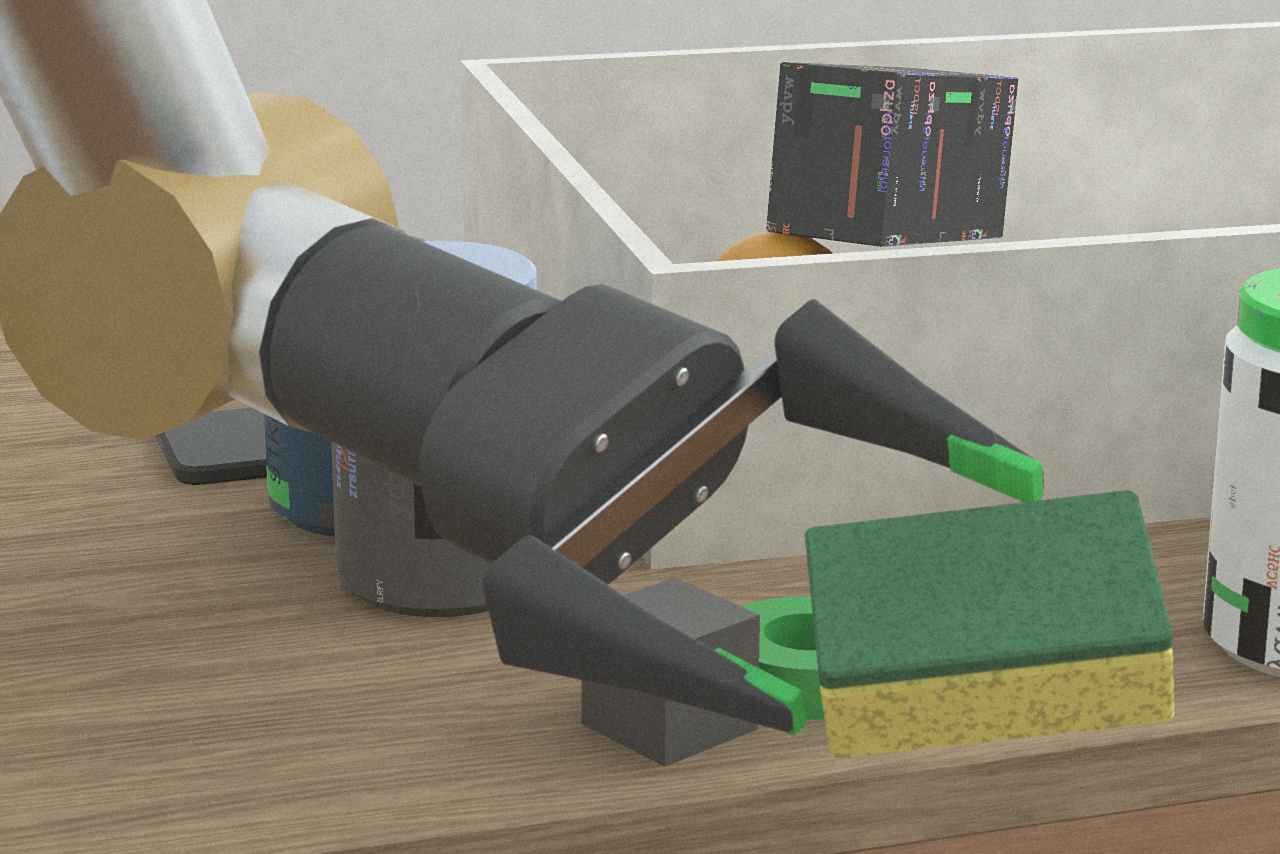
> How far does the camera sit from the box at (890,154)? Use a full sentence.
The estimated depth of the box at (890,154) from the camera is 1170 mm.
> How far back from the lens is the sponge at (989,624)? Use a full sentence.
The sponge at (989,624) appears at a camera distance of 658 mm.
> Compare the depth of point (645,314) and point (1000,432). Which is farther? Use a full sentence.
Of point (645,314) and point (1000,432), the one with the larger depth is point (1000,432).
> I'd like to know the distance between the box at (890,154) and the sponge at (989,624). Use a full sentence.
The direct distance between the box at (890,154) and the sponge at (989,624) works out to 539 mm.
